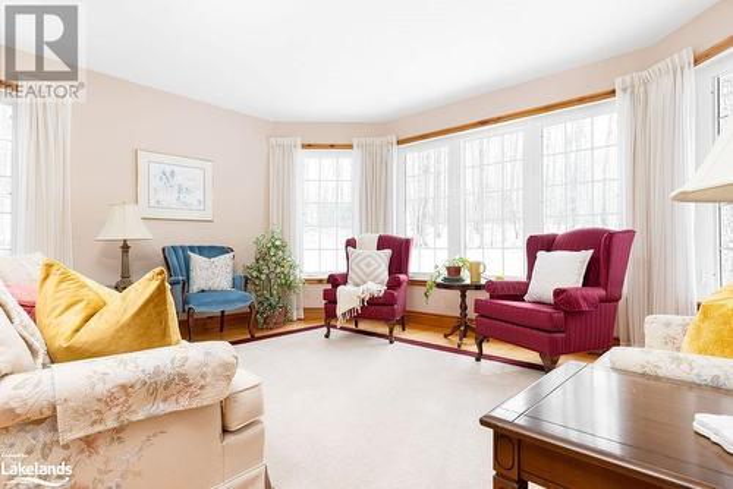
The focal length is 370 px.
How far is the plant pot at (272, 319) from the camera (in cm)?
456.4
